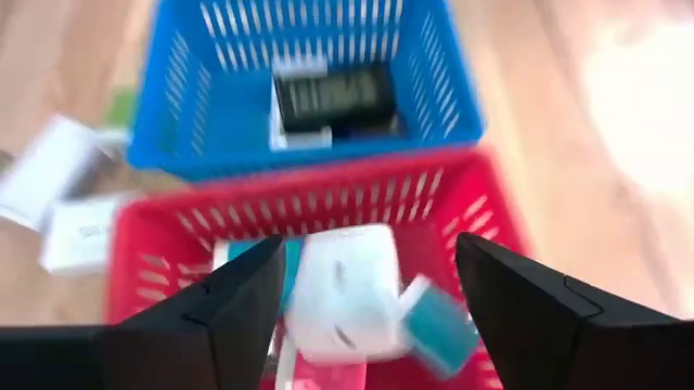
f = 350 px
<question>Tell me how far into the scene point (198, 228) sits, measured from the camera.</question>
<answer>Approximately 156 mm</answer>
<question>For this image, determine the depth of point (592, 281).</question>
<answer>Approximately 180 mm</answer>
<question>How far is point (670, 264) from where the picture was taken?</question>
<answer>Approximately 183 mm</answer>
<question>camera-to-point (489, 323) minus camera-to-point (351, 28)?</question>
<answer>Approximately -127 mm</answer>
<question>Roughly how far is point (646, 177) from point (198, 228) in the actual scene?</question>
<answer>Approximately 246 mm</answer>
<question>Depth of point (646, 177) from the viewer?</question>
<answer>Approximately 203 mm</answer>
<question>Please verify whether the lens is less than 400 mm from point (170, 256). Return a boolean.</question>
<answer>True</answer>
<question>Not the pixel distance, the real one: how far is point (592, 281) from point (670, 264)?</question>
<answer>Approximately 43 mm</answer>
